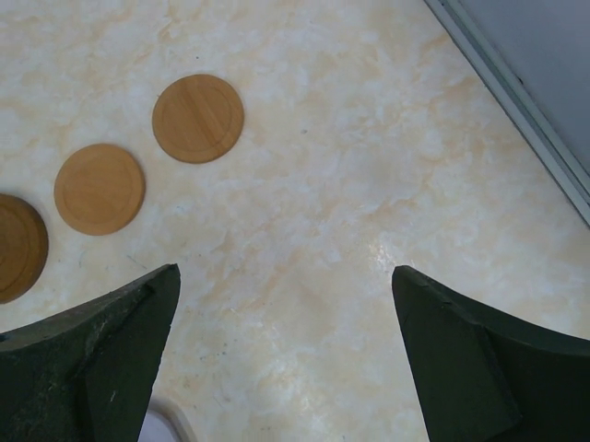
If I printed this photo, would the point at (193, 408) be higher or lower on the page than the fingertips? lower
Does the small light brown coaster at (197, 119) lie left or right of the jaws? left
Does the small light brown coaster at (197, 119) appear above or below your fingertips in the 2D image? above
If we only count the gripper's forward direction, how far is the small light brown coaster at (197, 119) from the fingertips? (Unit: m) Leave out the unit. 0.221
